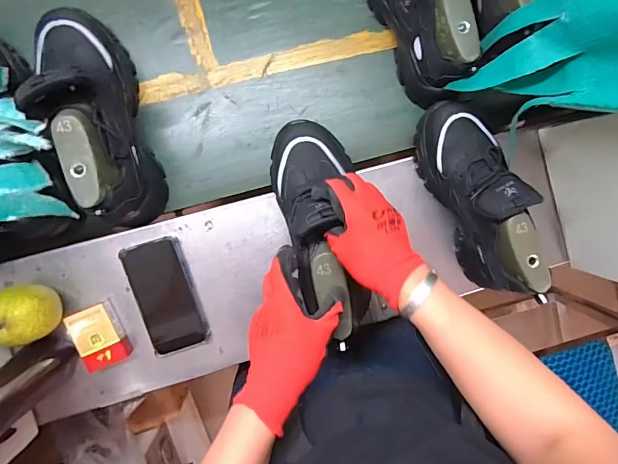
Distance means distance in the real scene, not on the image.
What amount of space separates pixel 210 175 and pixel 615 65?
0.553m

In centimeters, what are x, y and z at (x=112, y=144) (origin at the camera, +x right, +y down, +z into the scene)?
(-24.2, -11.2, 54.0)

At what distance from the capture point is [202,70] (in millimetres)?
651

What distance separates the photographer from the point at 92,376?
0.658m

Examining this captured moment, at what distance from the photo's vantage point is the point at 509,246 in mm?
507

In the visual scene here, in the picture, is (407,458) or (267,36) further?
(267,36)

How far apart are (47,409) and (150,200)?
336 mm

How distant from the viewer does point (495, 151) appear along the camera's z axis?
54.7 cm

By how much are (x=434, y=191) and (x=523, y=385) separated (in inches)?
13.24

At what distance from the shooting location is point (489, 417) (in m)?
0.363

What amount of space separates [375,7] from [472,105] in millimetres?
256

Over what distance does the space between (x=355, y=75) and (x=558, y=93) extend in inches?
12.46

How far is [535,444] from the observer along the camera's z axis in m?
0.328

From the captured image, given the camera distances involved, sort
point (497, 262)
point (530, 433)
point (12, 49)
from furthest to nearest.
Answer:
1. point (12, 49)
2. point (497, 262)
3. point (530, 433)

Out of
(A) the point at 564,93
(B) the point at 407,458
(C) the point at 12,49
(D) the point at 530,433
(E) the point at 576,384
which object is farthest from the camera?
(E) the point at 576,384

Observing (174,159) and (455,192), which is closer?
(455,192)

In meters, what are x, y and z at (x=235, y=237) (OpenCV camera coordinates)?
(-0.106, 0.007, 0.639)

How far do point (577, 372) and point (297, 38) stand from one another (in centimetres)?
95.1

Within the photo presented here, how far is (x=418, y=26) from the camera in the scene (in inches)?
22.22

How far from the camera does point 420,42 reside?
1.883 feet

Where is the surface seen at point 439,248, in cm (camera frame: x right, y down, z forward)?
(21.8, 2.6, 66.6)

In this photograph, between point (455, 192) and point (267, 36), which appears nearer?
point (455, 192)

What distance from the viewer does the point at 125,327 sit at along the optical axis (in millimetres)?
651
